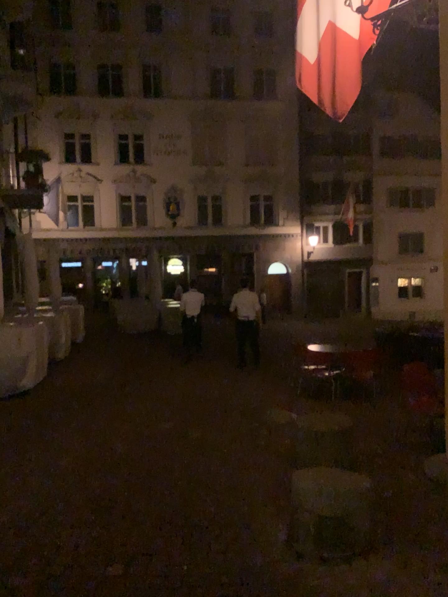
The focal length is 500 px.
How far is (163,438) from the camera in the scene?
15.8 ft

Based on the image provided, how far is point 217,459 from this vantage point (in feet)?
14.4

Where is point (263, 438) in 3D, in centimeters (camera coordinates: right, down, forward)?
(39, 142, 484)

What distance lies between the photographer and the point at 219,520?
3371mm

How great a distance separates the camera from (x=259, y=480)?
4012 mm

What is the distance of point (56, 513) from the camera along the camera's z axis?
3.40m

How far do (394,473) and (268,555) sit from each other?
1.58 m

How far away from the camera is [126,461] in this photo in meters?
4.29

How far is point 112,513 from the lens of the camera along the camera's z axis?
343 cm

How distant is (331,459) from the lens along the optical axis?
13.3 feet

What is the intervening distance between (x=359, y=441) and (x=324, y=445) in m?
0.52

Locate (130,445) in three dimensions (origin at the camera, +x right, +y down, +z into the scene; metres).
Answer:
(-0.86, 1.43, 4.64)

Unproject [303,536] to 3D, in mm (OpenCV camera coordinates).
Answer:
(467, 1422, 2898)

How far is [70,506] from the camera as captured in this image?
138 inches
